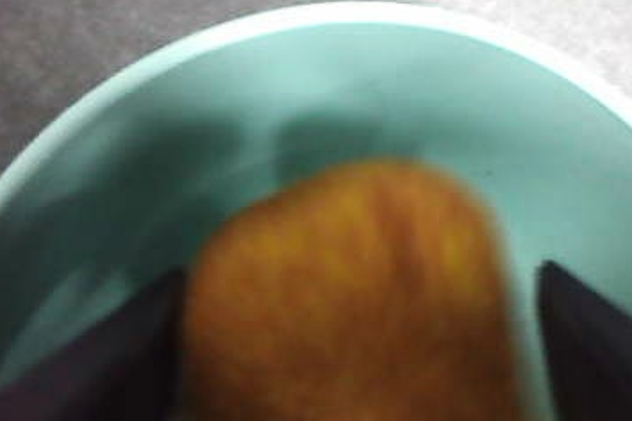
Estimate the camera's range to the fruit at pixel column 354, row 380. Give it in meters. Round it. Answer in a sentence. The picture puts the fruit at pixel column 354, row 380 at a depth of 0.10m.
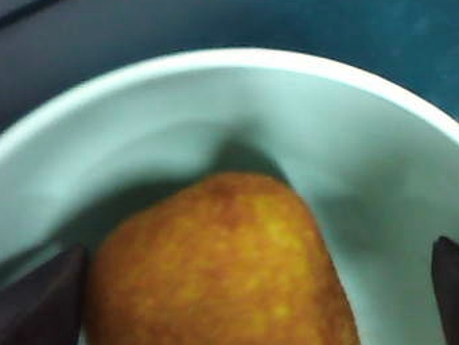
Estimate the camera's range to the orange-brown fruit. Give it in meters. Round it. Answer in a sentence. The picture puts the orange-brown fruit at a depth of 0.10m.
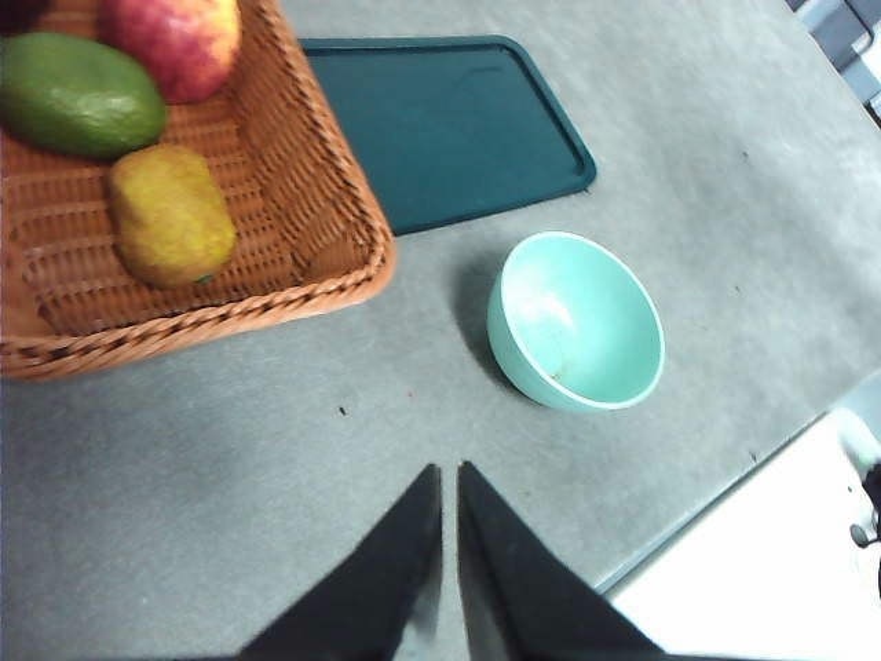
Estimate the camera's range to the golden fruit at pixel column 172, row 212. Give it in meters. Round it. Answer in a sentence. The picture puts the golden fruit at pixel column 172, row 212 at a depth of 0.29m.
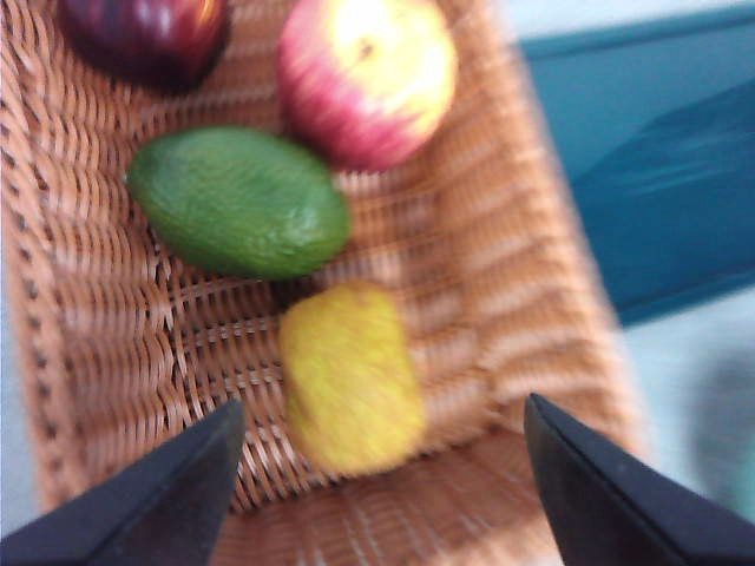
Estimate the camera's range to the golden fruit. Give it in meters. Round it. Answer in a sentence. The picture puts the golden fruit at a depth of 0.19m.
